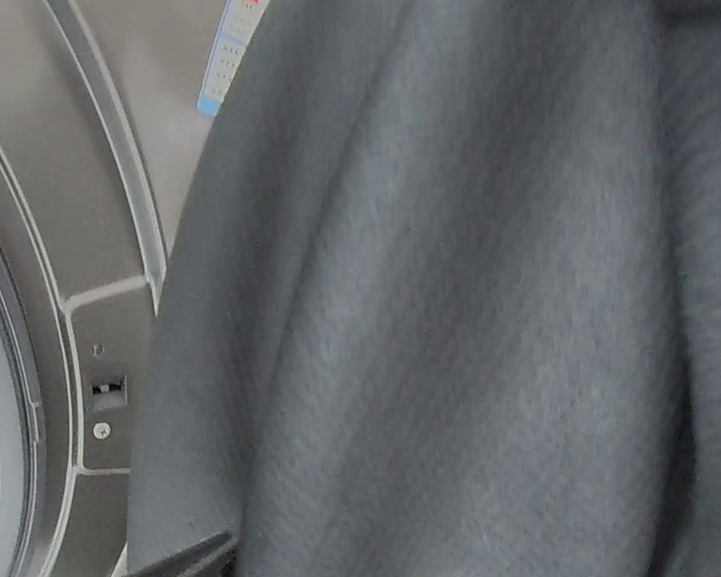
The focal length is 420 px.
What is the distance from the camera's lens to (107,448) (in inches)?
7.80

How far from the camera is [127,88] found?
15.9 centimetres

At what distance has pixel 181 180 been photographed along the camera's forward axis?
0.623 feet

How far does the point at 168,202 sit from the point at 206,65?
6.4 cm

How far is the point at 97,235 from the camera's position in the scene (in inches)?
6.85

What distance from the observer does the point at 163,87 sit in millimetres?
170

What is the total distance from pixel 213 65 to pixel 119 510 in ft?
0.769

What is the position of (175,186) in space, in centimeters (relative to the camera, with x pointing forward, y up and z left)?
(18.9, 4.7, 8.7)

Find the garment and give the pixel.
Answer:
(493, 262)

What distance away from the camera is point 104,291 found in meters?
0.183

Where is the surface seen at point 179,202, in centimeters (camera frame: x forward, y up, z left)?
(19.1, 4.0, 8.5)

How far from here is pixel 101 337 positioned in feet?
0.615

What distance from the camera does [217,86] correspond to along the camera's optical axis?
186 millimetres
